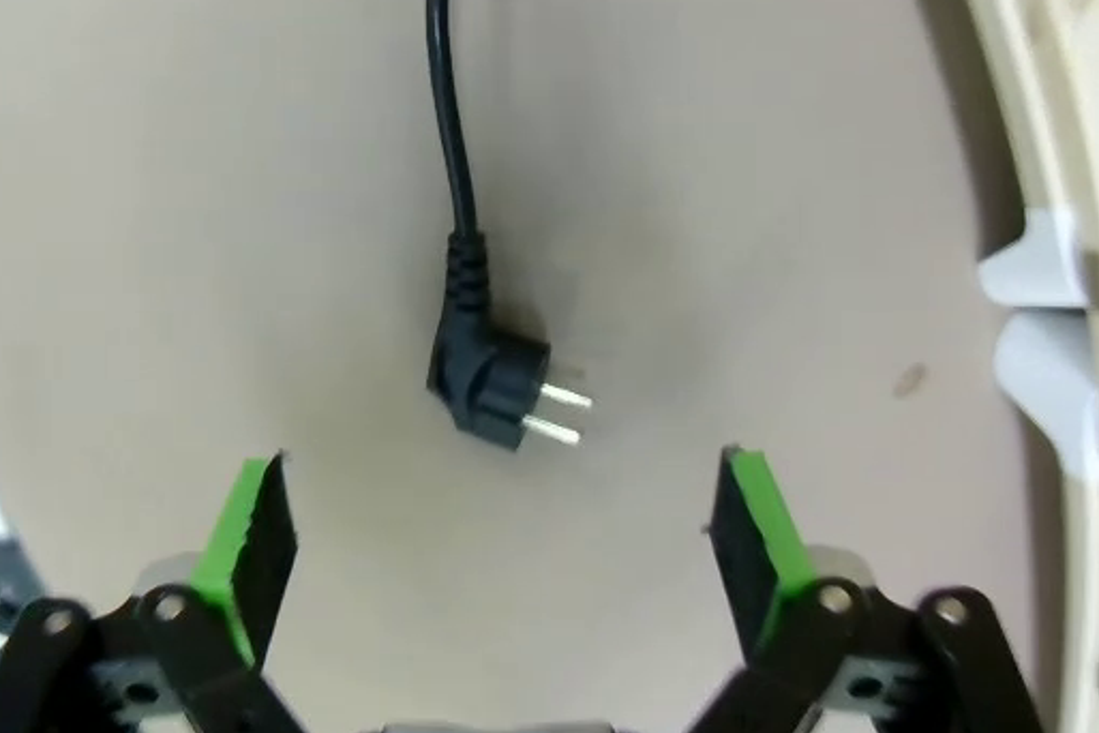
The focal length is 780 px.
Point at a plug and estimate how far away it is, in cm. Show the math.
Location: (489, 369)
Endpoints: (433, 391), (519, 335)
Size in pixels = √((519 - 433)² + (391 - 335)²) = 103 px
Physical size ≈ 3.2 cm
Depth = focal length · physical size / size in pixels = 780 · 3.2 / 103 = 24.2 cm
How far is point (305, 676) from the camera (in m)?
0.28
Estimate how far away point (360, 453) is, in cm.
26.4
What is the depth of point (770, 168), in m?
0.25
